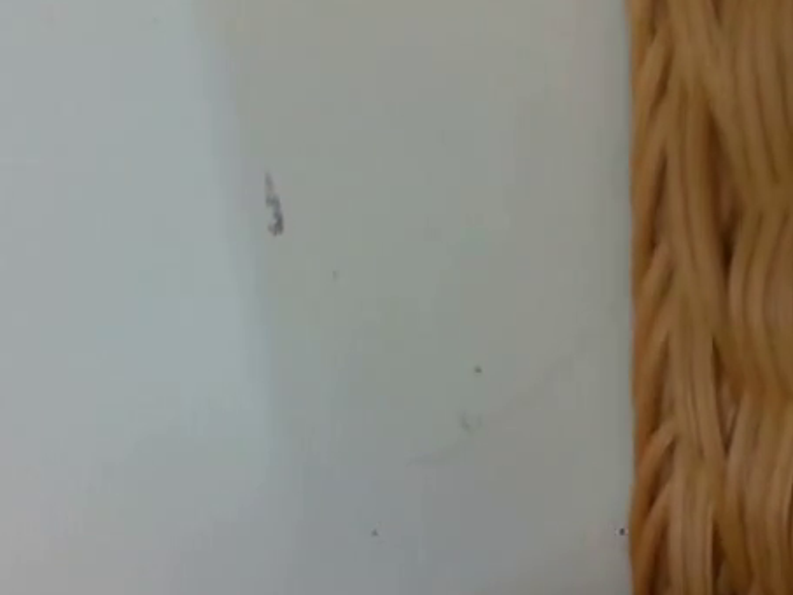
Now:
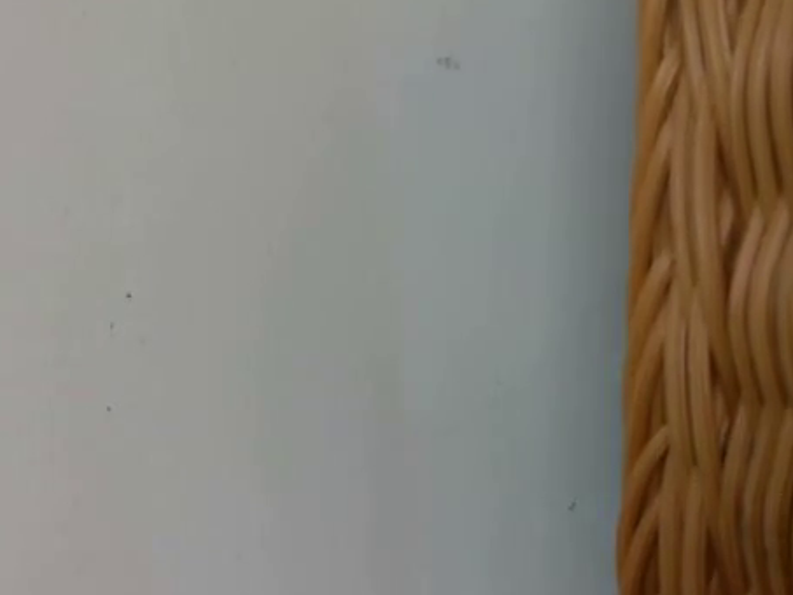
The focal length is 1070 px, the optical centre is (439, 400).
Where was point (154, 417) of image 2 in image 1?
out of view
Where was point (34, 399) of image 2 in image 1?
out of view
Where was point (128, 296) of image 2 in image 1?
out of view
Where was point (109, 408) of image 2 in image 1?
out of view
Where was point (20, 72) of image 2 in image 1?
out of view
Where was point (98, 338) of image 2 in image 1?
out of view
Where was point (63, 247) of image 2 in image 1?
out of view
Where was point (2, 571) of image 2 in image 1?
out of view
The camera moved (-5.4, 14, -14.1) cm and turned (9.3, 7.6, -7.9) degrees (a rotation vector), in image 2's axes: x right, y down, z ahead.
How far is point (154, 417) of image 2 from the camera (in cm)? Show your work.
Same point in image 1: out of view, so can't triangulate
Depth ≈ 21.2 cm
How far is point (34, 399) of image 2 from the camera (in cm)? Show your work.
Same point in image 1: out of view, so can't triangulate
Depth ≈ 19.9 cm
